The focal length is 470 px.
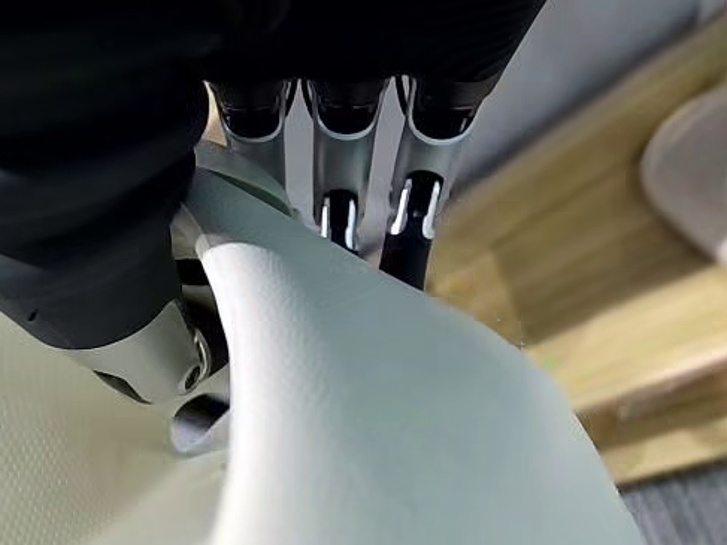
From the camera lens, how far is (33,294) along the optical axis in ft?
0.198

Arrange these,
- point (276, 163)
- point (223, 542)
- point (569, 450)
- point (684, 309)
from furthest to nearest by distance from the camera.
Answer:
point (684, 309), point (276, 163), point (569, 450), point (223, 542)

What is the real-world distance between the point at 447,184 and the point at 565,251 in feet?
1.278

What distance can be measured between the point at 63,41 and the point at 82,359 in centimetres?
5.6

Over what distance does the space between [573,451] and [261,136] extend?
0.104 metres

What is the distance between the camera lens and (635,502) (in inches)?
21.80

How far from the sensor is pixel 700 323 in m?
0.385

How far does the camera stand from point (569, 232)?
49.8 cm

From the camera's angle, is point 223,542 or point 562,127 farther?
point 562,127

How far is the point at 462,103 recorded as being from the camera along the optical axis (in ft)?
0.374

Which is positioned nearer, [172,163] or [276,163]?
[172,163]

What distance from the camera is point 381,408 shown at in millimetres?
60

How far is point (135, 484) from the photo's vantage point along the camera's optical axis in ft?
0.362

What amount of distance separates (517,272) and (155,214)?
0.489m

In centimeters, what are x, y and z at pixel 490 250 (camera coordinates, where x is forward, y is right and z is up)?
(54.4, 13.7, 2.3)

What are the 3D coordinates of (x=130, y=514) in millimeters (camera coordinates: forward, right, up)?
(106, -57, -60)

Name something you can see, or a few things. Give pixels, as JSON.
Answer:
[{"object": "strap", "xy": [405, 433]}]

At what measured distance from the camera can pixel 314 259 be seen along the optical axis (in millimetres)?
75
